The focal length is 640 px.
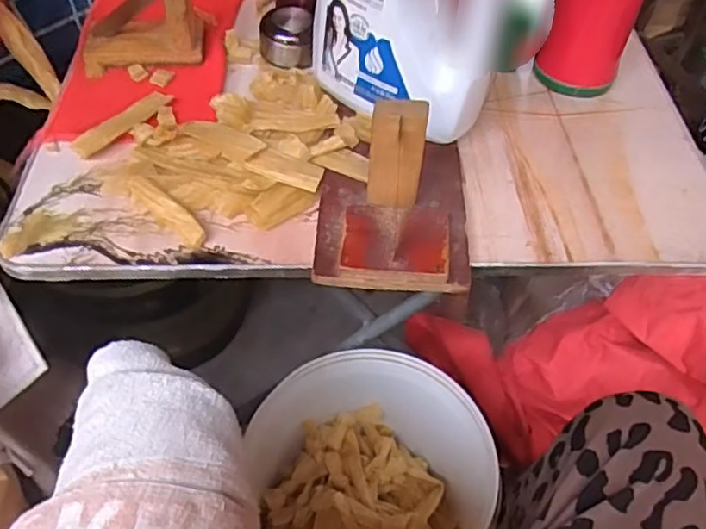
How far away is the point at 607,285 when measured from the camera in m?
0.877

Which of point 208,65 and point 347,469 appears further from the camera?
point 347,469

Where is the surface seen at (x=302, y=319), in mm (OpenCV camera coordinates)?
(-82, 89, 1046)

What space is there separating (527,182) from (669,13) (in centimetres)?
109.8

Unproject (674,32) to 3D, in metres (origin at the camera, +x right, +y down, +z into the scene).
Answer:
(0.723, -0.522, 1.405)

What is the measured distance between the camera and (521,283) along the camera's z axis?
0.984m

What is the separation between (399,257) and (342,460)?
0.399 m

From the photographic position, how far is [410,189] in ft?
1.610

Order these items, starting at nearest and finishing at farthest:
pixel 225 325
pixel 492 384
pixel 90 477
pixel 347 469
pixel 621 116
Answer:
pixel 90 477, pixel 621 116, pixel 347 469, pixel 492 384, pixel 225 325

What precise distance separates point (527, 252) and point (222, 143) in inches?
10.67

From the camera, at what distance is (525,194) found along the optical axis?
0.553 meters

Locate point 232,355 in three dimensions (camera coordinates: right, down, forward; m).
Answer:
(-0.191, 0.144, 1.023)

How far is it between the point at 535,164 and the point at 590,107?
11.0 centimetres

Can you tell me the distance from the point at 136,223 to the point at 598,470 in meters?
0.389

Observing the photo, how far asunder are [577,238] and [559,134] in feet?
0.432

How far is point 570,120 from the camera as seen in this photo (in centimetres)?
61.8

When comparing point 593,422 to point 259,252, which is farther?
point 259,252

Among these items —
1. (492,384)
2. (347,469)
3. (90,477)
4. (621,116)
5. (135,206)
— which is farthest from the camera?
(492,384)

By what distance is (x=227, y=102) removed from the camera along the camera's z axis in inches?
23.53

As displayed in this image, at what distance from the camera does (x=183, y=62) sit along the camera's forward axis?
65.0 cm

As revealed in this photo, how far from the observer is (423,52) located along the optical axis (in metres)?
0.516

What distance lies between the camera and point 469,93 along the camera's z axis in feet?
1.753

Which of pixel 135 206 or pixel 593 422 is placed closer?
pixel 593 422
